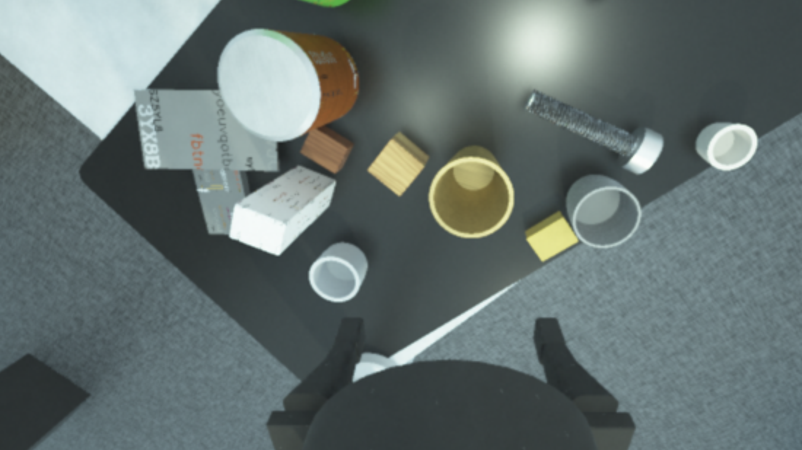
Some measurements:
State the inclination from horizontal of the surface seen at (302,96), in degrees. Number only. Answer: 0
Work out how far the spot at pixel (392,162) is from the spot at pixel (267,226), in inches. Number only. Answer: 4.8
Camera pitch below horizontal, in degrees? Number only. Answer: 66
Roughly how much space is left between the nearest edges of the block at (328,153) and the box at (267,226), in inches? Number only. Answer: 0.6
